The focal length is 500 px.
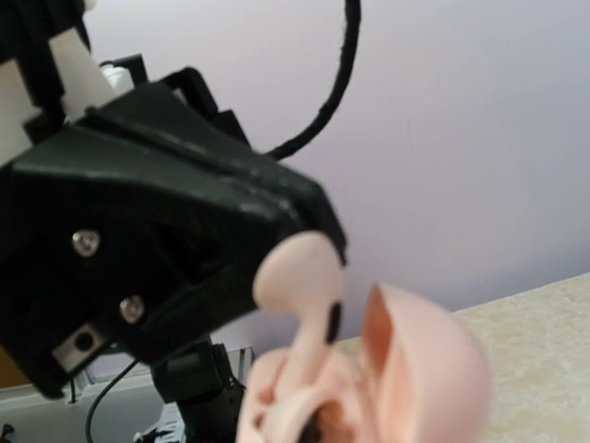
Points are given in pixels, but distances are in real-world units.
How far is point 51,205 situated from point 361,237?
694mm

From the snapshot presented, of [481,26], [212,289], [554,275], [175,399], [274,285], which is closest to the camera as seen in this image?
[274,285]

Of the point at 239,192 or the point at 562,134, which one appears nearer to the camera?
the point at 239,192

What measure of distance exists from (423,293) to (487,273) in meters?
0.117

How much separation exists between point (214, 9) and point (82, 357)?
2.091 ft

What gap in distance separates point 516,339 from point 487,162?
0.929 ft

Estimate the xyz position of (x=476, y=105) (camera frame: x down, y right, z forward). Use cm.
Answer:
(-18.0, 28.3, 74.6)

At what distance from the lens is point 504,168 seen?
77.5cm

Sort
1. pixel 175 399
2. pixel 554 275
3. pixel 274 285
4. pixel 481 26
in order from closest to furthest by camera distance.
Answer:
pixel 274 285, pixel 175 399, pixel 481 26, pixel 554 275

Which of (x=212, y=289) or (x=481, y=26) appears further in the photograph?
(x=481, y=26)

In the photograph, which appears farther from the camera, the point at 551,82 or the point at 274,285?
the point at 551,82

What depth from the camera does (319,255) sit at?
0.264 feet

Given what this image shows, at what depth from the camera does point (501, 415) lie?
20.23 inches

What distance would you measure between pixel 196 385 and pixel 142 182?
48.5 centimetres

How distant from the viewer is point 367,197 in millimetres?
774

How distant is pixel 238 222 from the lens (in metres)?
0.085

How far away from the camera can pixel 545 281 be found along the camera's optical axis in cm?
83.0

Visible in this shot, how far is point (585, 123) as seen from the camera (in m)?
0.767

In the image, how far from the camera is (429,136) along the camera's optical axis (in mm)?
755

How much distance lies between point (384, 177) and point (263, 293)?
27.71 inches

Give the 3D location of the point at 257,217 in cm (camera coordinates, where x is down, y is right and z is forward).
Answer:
(-0.1, -0.6, 8.2)

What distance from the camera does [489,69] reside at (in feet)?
2.401

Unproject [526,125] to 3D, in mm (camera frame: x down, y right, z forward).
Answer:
(-155, 374, 759)
